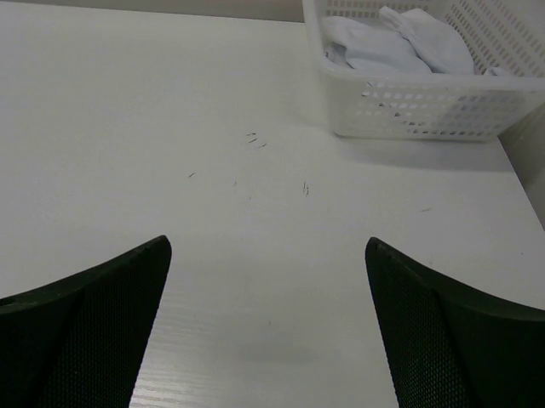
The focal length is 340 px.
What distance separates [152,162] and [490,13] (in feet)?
1.559

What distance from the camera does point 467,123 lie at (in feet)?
1.144

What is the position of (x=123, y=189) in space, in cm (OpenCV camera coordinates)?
(-15.0, -1.1, 31.8)

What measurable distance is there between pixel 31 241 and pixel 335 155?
0.957 feet

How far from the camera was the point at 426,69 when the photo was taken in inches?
17.23

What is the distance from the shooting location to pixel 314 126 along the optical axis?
1.253 feet

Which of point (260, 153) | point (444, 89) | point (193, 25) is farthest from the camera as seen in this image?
point (193, 25)

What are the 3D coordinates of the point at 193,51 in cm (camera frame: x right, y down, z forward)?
(-12.2, -21.3, 47.1)

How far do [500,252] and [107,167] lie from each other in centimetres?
37.9

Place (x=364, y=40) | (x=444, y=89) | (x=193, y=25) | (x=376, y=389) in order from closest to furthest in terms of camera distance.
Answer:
(x=376, y=389), (x=444, y=89), (x=364, y=40), (x=193, y=25)

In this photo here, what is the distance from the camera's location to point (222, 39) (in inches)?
19.43

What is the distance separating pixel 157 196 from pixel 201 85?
179mm

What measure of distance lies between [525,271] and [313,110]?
26.7 cm

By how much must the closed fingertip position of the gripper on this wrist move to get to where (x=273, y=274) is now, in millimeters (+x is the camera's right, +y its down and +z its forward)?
(1, 41, 123)

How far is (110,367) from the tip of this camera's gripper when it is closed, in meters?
0.074

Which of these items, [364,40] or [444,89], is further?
[364,40]

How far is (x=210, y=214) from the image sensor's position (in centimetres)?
30.5

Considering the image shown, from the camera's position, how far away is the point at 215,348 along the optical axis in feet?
0.777

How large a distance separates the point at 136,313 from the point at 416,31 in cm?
50.4

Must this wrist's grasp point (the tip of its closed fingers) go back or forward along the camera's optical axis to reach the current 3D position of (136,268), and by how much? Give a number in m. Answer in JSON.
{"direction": "back", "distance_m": 0.034}

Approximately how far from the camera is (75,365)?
0.265ft

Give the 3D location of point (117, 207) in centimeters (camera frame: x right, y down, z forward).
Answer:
(-14.9, 0.6, 30.5)

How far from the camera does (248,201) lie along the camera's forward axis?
31.6 centimetres

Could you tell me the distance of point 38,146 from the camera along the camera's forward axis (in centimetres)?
34.7

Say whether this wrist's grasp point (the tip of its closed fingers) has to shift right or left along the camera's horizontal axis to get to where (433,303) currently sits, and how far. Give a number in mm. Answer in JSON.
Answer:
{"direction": "right", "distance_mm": 44}

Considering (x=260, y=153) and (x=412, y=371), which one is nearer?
(x=412, y=371)

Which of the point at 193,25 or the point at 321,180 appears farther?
the point at 193,25
